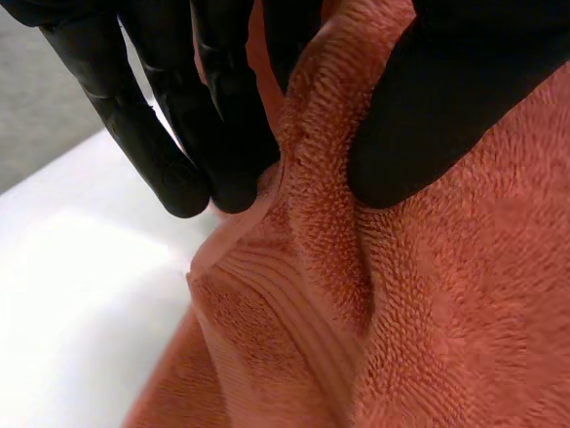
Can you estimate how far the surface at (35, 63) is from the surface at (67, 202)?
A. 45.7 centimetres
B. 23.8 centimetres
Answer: B
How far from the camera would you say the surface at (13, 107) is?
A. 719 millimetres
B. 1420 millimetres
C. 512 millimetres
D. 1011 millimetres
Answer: C
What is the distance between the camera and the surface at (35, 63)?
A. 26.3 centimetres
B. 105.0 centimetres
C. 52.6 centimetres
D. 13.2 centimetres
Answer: C
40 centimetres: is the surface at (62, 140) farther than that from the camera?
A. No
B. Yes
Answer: B
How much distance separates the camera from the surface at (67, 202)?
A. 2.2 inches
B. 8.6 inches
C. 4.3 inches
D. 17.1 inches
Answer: D
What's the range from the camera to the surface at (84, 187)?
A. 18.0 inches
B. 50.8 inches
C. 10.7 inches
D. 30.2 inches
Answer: A
